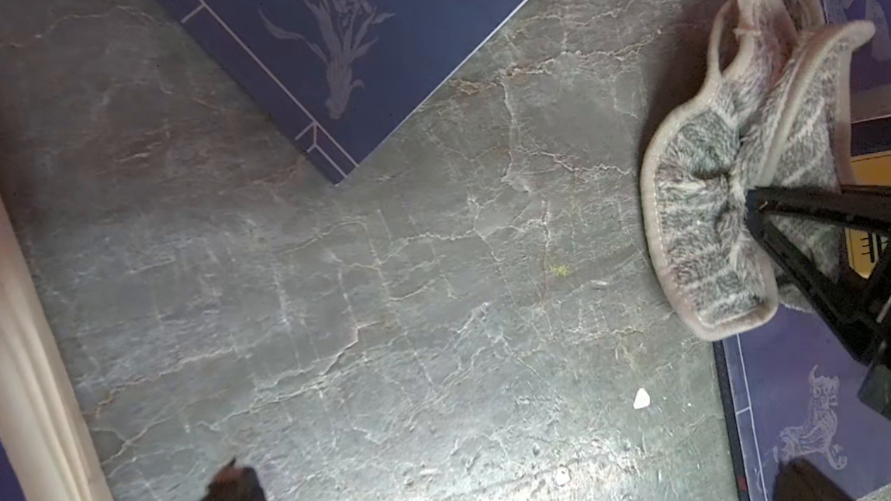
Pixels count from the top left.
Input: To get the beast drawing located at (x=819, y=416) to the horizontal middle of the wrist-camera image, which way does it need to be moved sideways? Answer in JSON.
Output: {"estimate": "left"}
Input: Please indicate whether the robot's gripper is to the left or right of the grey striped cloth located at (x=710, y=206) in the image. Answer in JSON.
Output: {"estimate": "left"}
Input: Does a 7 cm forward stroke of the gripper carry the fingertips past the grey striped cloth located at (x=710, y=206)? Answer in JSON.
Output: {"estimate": false}
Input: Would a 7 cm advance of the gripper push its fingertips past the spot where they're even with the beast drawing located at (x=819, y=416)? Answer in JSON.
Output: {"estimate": false}
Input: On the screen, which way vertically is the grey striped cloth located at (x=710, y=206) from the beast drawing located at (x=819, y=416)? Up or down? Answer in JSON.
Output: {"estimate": "up"}
